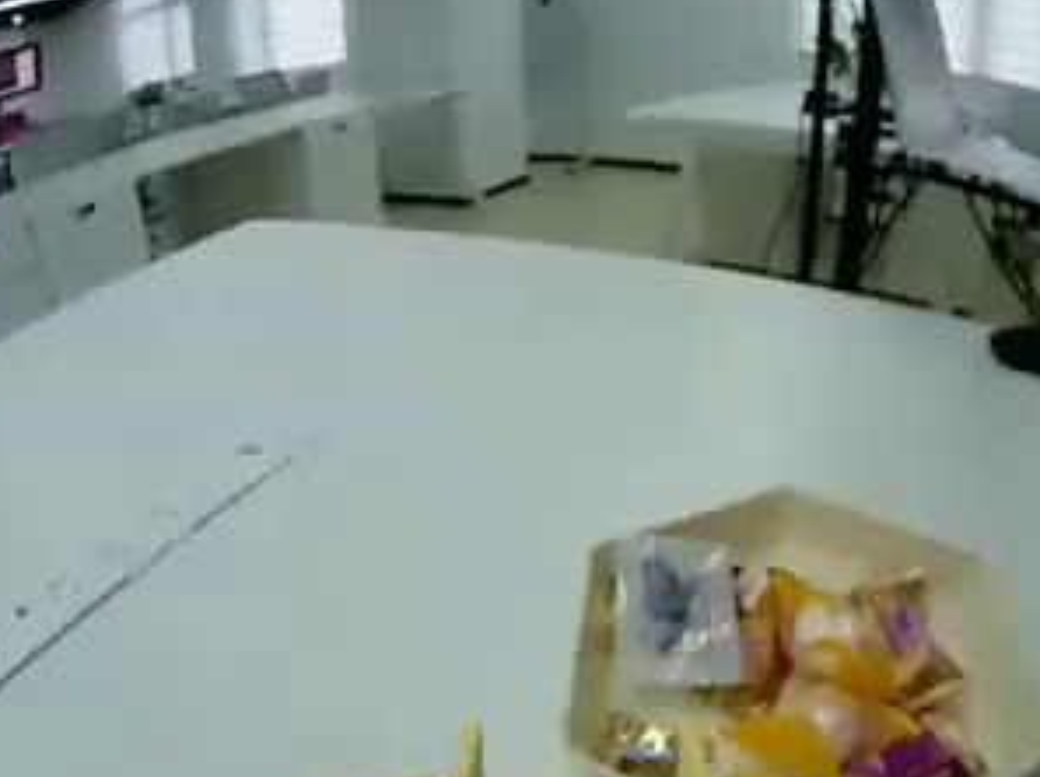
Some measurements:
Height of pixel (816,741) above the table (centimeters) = 3.2
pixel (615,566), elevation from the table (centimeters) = 2.7
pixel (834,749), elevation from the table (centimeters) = 2.9
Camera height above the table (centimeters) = 25.4
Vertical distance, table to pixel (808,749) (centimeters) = 3.0
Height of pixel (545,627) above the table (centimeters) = 0.0
